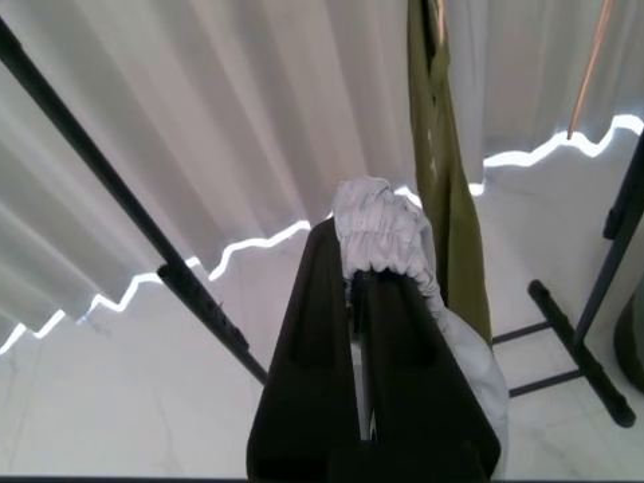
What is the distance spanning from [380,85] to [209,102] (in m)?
0.48

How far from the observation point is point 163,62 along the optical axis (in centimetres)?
106.4

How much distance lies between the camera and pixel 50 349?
1.53 metres

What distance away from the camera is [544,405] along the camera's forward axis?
42.05 inches

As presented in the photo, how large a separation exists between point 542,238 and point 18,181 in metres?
1.55

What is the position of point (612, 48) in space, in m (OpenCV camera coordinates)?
(0.859, -0.570, 1.308)

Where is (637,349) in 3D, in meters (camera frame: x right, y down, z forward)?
(0.672, 0.230, 0.938)

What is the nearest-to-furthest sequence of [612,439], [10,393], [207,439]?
[612,439]
[207,439]
[10,393]

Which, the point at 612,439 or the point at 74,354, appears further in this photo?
the point at 74,354

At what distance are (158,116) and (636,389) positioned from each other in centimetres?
138.1

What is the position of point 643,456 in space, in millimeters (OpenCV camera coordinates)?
(703, 472, 965)

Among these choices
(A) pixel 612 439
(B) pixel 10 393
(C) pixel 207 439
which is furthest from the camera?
(B) pixel 10 393

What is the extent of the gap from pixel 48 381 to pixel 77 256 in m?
0.45

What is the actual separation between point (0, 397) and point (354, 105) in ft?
5.05

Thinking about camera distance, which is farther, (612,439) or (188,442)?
(188,442)

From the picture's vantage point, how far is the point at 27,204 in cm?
123.6

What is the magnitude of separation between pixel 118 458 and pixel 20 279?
66.7 centimetres

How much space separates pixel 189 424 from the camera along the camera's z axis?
1.25 meters

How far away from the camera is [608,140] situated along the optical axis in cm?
154.6

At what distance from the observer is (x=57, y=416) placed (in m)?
1.35

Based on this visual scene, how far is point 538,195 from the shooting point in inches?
57.73

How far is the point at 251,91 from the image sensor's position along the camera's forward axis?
1.18 metres

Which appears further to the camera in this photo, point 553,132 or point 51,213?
point 553,132
